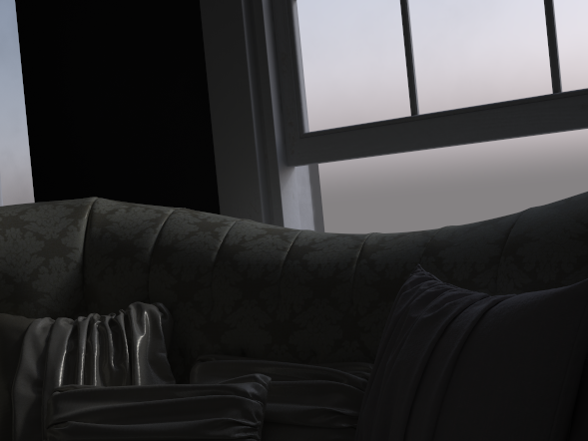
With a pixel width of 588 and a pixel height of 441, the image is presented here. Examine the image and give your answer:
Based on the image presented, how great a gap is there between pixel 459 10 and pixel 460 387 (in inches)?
55.4

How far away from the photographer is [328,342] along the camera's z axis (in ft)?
6.93

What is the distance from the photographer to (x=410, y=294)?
72.5 inches

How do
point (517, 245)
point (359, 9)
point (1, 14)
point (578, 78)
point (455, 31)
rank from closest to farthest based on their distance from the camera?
1. point (517, 245)
2. point (578, 78)
3. point (455, 31)
4. point (359, 9)
5. point (1, 14)

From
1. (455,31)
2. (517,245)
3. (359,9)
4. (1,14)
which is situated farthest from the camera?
(1,14)

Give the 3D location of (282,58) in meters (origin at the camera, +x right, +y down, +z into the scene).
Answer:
(-0.04, -0.54, 2.93)

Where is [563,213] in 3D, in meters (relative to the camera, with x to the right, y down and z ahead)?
(0.57, -0.02, 1.91)

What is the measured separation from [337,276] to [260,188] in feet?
2.67

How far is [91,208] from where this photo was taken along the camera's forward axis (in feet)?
8.50

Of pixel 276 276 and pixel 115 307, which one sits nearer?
pixel 276 276

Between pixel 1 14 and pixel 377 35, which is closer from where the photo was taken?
pixel 377 35

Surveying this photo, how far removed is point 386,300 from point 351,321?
0.33 ft

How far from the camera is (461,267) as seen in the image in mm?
1981

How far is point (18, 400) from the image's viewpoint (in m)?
2.11

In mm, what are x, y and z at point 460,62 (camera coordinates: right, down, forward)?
(485, -461, 2609)

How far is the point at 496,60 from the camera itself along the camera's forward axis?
8.36ft

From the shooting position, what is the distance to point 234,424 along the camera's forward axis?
6.06 feet

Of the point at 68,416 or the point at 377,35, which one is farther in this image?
the point at 377,35

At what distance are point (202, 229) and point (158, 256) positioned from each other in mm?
144

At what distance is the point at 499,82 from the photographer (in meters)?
2.55

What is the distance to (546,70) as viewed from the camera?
8.12 feet

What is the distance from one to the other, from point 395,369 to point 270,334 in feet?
1.90

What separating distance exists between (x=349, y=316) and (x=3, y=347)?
89cm
